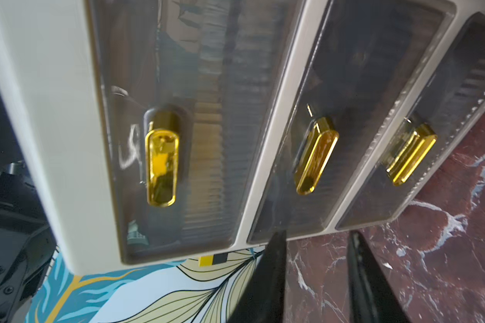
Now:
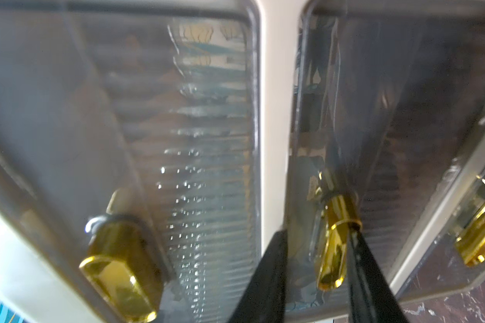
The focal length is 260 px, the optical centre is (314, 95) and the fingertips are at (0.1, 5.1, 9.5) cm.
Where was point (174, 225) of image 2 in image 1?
[204, 122]
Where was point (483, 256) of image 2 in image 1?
[405, 177]
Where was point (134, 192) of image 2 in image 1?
[194, 87]
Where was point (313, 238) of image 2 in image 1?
[297, 155]
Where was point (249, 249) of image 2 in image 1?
[251, 152]
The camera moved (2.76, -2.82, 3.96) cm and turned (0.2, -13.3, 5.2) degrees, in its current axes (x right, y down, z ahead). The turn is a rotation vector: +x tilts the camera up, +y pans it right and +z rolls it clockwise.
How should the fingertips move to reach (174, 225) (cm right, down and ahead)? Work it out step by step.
Match in image 1: (204, 122)
Lens distortion: small
Corrected for the turn = (204, 122) rotated by (-0.2, 13.3, -5.2) degrees = (272, 128)
Disparity in x = 272 - 174 = 98 px
Pixels from centre = 272 - 314 = -42 px
Depth = (focal length * move right - pixels from centre * move ahead) / disparity = (260 * 2.76 - (-42) * 3.96) / 98 = (717.6 - (-166.32)) / 98 = 883.92 / 98 = 9.0 cm
Right of the camera ≈ -4.9 cm
Down from the camera ≈ 4.2 cm
From the fingertips = (right, down, depth) - fingertips = (-4.9, 4.2, 9.0) - (0.1, 5.1, 9.5) = (-5.0, -0.9, -0.5) cm
Between the fingers? maybe
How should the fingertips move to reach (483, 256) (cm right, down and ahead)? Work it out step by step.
Match in image 1: (405, 177)
Lens distortion: small
Corrected for the turn = (405, 177) rotated by (-0.2, 13.3, -5.2) degrees = (489, 176)
Disparity in y = 176 - 256 = -80 px
Pixels from centre = 176 - 95 = 81 px
Depth = (focal length * move down - pixels from centre * move ahead) / disparity = (260 * (-2.82) - 81 * 3.96) / (-80) = (-733.2 - 320.76) / (-80) = -1053.96 / (-80) = 13.2 cm
Right of the camera ≈ 8.7 cm
Down from the camera ≈ 7.7 cm
From the fingertips = (right, down, depth) - fingertips = (8.7, 7.7, 13.2) - (0.1, 5.1, 9.5) = (8.6, 2.6, 3.7) cm
Between the fingers? no
